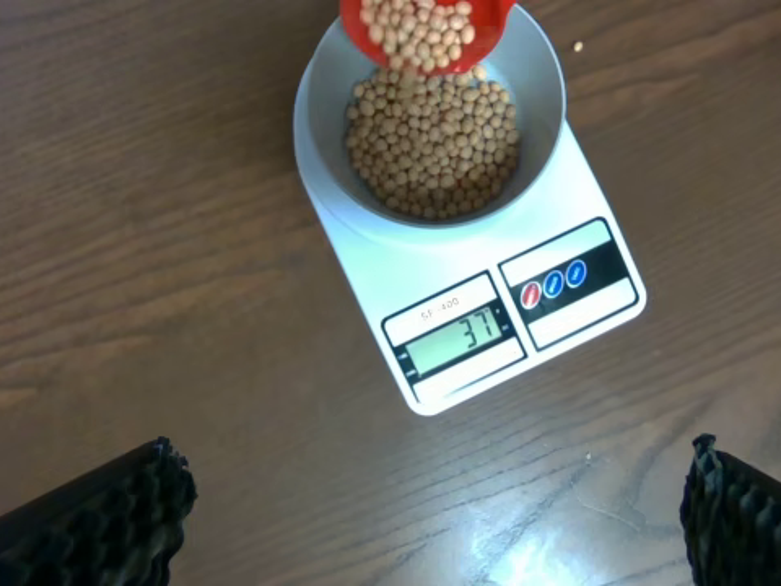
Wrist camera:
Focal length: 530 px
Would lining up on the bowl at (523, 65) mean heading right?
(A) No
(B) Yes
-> (B)
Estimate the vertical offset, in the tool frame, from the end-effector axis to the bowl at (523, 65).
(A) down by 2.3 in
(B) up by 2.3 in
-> (B)
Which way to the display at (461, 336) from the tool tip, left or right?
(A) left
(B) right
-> (B)
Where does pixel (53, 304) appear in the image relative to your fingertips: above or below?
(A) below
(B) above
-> (B)
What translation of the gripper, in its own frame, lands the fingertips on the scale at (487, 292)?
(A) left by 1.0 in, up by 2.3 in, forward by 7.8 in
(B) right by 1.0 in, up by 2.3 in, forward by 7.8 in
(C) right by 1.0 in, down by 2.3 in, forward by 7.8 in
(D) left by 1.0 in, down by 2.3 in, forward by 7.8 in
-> (C)
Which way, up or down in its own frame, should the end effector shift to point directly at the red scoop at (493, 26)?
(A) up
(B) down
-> (A)
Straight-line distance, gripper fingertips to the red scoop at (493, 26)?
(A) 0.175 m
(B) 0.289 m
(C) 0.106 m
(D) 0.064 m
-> (A)
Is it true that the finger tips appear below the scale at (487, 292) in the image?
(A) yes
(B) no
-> (A)
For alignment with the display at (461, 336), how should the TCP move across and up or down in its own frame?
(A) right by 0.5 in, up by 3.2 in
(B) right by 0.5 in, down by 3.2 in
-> (B)
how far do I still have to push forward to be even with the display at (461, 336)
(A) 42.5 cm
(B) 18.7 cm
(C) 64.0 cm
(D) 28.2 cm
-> (B)
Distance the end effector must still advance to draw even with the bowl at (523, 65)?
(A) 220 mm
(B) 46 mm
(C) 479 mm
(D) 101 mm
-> (A)
